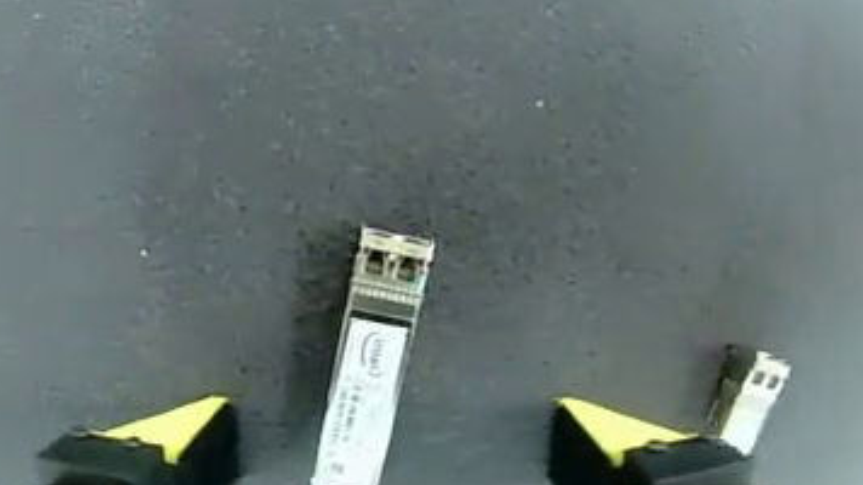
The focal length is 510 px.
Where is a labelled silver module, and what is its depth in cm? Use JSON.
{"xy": [386, 284], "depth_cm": 9.5}
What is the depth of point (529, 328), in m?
0.10
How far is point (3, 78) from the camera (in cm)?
10.2
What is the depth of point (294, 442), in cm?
10.1
